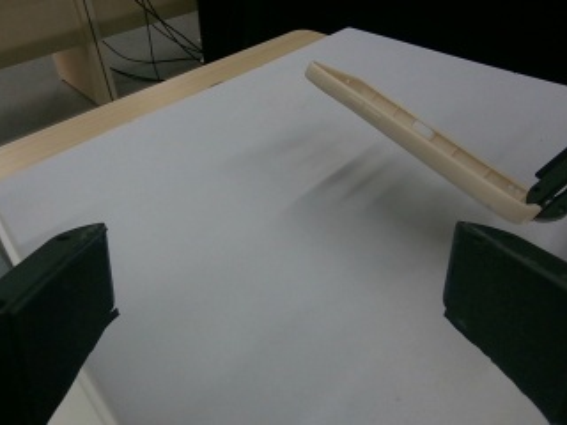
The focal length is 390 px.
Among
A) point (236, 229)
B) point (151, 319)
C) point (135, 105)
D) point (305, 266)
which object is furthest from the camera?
point (135, 105)

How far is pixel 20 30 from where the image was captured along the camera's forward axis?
1294 millimetres

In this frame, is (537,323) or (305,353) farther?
(305,353)

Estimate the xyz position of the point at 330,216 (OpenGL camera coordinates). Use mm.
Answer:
(37, -4, -313)

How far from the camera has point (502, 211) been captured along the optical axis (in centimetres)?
21.0

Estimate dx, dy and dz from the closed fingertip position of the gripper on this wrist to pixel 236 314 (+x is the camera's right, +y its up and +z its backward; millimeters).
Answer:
(-29, -58, -130)

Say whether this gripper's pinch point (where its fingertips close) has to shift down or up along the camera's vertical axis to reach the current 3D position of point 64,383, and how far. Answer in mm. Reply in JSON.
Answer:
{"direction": "down", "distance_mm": 25}

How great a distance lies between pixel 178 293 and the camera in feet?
0.83

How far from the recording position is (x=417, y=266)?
0.919ft

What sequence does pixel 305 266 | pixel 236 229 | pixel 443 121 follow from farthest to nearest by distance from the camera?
pixel 443 121
pixel 236 229
pixel 305 266

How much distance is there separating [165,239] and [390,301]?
0.546 feet

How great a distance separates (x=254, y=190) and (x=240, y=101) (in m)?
0.16

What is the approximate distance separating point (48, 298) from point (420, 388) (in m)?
0.21

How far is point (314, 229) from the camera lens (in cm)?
30.1

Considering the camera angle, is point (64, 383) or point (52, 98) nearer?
point (64, 383)

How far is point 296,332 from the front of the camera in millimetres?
238

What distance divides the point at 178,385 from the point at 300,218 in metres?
0.15

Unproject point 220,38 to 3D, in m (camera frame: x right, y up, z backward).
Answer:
(-0.255, 0.702, -1.526)

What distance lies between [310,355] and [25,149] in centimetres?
38.5

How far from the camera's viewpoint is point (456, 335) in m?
0.24

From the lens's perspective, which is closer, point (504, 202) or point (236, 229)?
point (504, 202)

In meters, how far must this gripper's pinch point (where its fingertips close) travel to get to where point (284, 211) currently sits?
0.20

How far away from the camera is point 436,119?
1.383ft

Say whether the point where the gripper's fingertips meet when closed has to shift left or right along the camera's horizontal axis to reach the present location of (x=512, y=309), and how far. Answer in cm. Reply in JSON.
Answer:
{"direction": "right", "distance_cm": 4.6}

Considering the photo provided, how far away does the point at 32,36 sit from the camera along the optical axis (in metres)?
1.33

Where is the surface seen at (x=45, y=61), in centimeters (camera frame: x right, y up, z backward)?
(-139.5, 88.8, -211.8)

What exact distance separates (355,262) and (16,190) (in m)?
0.30
